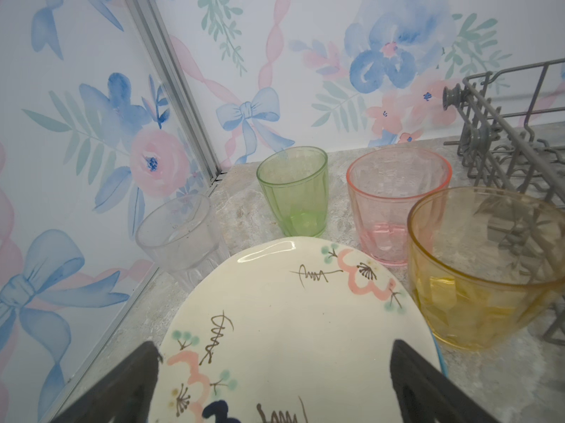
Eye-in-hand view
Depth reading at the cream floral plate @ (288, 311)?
20.6 cm.
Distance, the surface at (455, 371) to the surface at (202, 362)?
18.6 cm.
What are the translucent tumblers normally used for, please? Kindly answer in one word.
Drinking
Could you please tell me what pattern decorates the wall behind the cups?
Flowers, leaves and ribbon bows
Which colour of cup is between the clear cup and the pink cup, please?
The green cup
